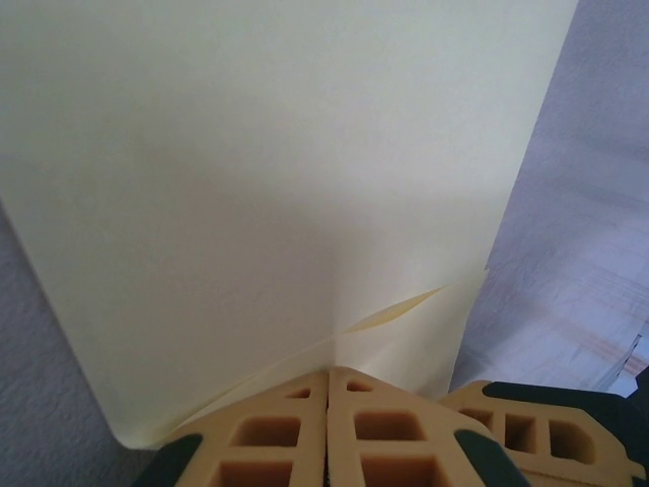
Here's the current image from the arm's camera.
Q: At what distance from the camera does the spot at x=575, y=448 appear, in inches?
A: That's 4.1 inches.
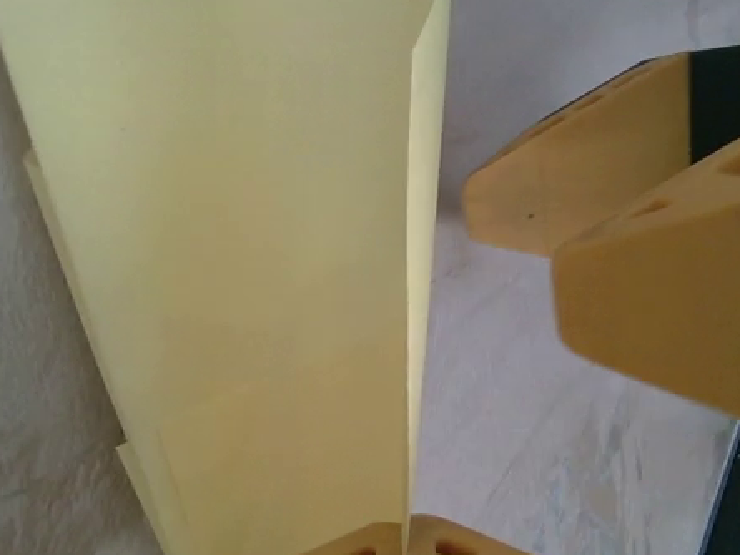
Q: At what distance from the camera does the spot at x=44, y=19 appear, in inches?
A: That's 4.0 inches.
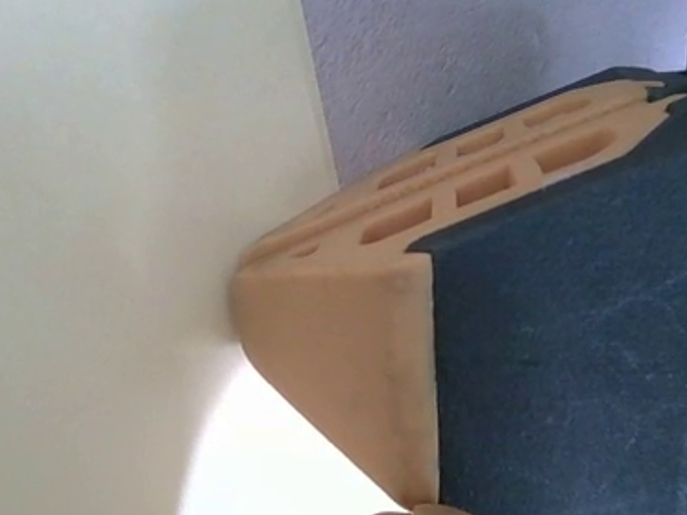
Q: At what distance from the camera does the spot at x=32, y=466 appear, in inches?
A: That's 3.9 inches.
